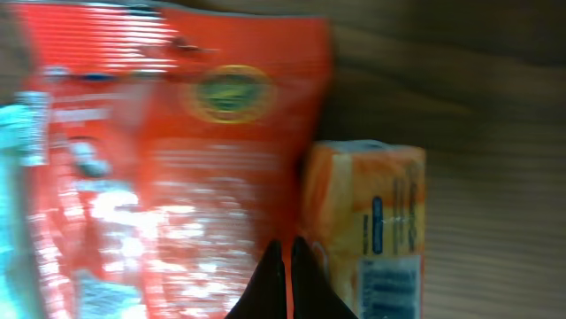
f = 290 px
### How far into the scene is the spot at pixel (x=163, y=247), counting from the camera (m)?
0.097

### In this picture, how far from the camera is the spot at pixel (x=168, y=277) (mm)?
99

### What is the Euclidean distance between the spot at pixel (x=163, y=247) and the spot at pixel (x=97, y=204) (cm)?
3.1

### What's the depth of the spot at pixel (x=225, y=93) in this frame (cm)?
10.3

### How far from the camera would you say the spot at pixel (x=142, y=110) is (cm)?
10.0

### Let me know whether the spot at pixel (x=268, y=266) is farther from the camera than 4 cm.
yes

